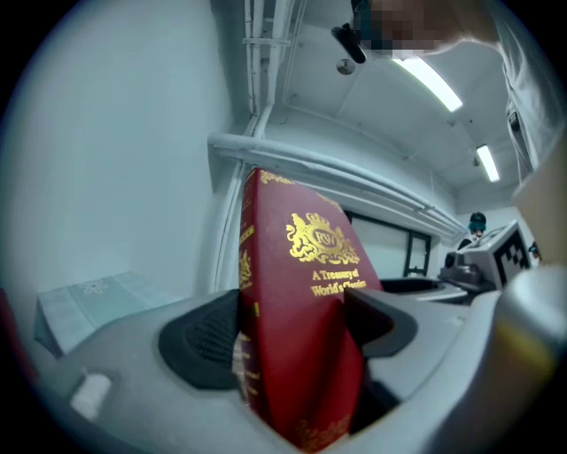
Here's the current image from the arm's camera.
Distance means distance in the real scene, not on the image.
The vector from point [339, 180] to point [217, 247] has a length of 1.64 meters.
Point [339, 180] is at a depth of 1.53 meters.
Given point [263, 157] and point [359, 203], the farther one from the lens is point [359, 203].
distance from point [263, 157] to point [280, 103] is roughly 1.06 meters
